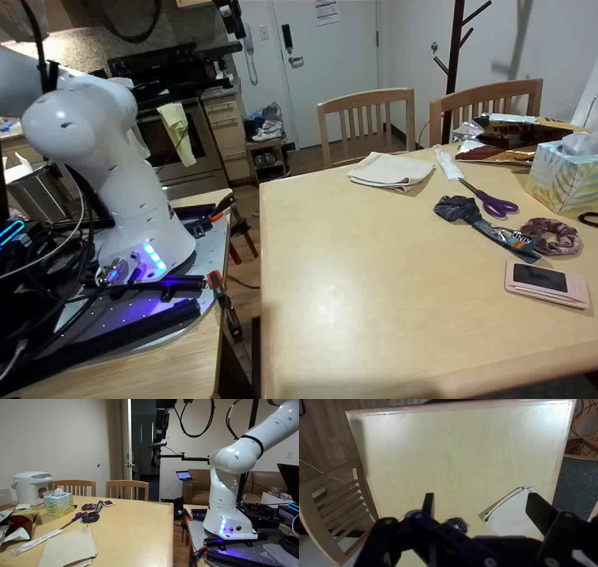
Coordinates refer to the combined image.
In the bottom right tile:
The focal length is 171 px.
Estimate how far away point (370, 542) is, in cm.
9.0
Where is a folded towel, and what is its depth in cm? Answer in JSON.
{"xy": [511, 515], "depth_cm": 68.8}
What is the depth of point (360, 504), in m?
1.040
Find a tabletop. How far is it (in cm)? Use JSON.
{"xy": [450, 457], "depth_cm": 62.4}
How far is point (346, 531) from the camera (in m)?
0.944
